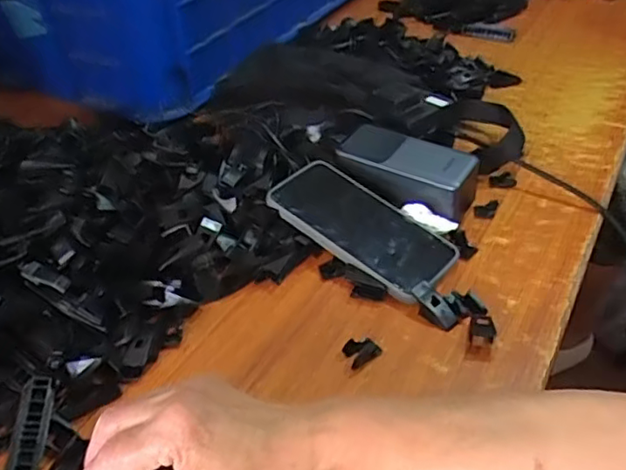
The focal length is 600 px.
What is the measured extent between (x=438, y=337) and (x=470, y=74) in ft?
1.435

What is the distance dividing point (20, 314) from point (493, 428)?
33.2 cm

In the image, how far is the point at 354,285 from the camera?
492 millimetres

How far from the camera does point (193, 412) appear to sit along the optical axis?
0.322 meters

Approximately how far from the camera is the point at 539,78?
2.675 feet

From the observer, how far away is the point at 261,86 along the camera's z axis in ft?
2.397

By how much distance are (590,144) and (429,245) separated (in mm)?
282

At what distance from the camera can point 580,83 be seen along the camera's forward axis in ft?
2.598

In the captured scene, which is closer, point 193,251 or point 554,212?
point 193,251

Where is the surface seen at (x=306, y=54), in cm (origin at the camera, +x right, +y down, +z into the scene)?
(-0.7, -22.0, 72.9)

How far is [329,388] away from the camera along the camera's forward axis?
16.66 inches

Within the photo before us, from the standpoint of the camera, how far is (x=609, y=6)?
3.394 ft

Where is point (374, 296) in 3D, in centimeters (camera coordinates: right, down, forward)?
(5.0, 5.0, 48.3)

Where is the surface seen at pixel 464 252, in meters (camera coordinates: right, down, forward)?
(0.133, 0.015, 0.525)

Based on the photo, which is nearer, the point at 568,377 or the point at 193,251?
the point at 193,251

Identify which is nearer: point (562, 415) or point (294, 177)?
point (562, 415)

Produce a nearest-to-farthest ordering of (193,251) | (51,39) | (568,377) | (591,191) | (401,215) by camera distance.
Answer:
(193,251) → (401,215) → (591,191) → (51,39) → (568,377)

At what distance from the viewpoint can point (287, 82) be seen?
0.722 m

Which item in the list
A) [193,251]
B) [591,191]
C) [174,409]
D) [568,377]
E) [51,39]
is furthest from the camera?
[568,377]

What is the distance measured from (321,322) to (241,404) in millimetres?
136

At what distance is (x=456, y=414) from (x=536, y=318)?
0.154 metres

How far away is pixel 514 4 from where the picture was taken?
104.6 centimetres

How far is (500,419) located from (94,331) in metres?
0.297
